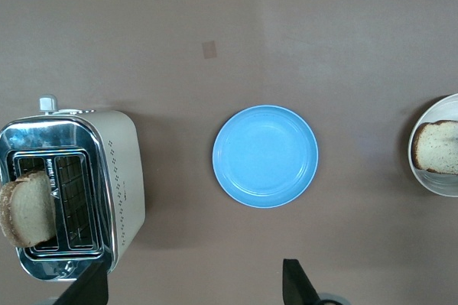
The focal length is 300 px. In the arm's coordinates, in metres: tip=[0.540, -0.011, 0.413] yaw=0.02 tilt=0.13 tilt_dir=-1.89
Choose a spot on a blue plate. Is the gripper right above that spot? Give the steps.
Blue plate: at (264, 147)
Spot straight below the gripper: (219, 142)
Error right in the image ~ 0.088 m
Error up in the image ~ -0.013 m
Image right, in the arm's axes = (cos(yaw), sin(yaw)) = (cos(0.02), sin(0.02)) = (1.000, 0.020)
Image up, in the arm's axes = (-sin(yaw), cos(yaw)) = (-0.020, 1.000)
Move = error right * image right + error up * image up = 0.088 * (1.000, 0.020) + (-0.013) * (-0.020, 1.000) = (0.088, -0.011) m
Goal = tip + move = (0.540, -0.011) + (0.088, -0.011) = (0.628, -0.022) m
Length of the move = sqrt(0.088**2 + (-0.011)**2) = 0.089 m
Lined up (within 0.02 m)? 0.089 >= 0.02, so no
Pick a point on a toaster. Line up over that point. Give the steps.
Toaster: at (86, 150)
Spot straight below the gripper: (219, 142)
Error right in the image ~ -0.174 m
Error up in the image ~ 0.019 m (measured in the arm's xy plane; from this camera angle, the point appears below the landing spot)
Image right, in the arm's axes = (cos(yaw), sin(yaw)) = (cos(0.02), sin(0.02)) = (1.000, 0.020)
Image up, in the arm's axes = (-sin(yaw), cos(yaw)) = (-0.020, 1.000)
Move = error right * image right + error up * image up = -0.174 * (1.000, 0.020) + 0.019 * (-0.020, 1.000) = (-0.174, 0.016) m
Goal = tip + move = (0.540, -0.011) + (-0.174, 0.016) = (0.366, 0.005) m
Length of the move = sqrt((-0.174)**2 + 0.016**2) = 0.175 m
Lined up to begin with (within 0.02 m)? 0.175 >= 0.02, so no
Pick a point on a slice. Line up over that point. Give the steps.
Slice: at (25, 202)
Spot straight below the gripper: (219, 142)
Error right in the image ~ -0.254 m
Error up in the image ~ -0.044 m
Image right, in the arm's axes = (cos(yaw), sin(yaw)) = (cos(0.02), sin(0.02)) = (1.000, 0.020)
Image up, in the arm's axes = (-sin(yaw), cos(yaw)) = (-0.020, 1.000)
Move = error right * image right + error up * image up = -0.254 * (1.000, 0.020) + (-0.044) * (-0.020, 1.000) = (-0.253, -0.049) m
Goal = tip + move = (0.540, -0.011) + (-0.253, -0.049) = (0.287, -0.060) m
Length of the move = sqrt((-0.253)**2 + (-0.049)**2) = 0.258 m
Lined up to begin with (within 0.02 m)? 0.258 >= 0.02, so no
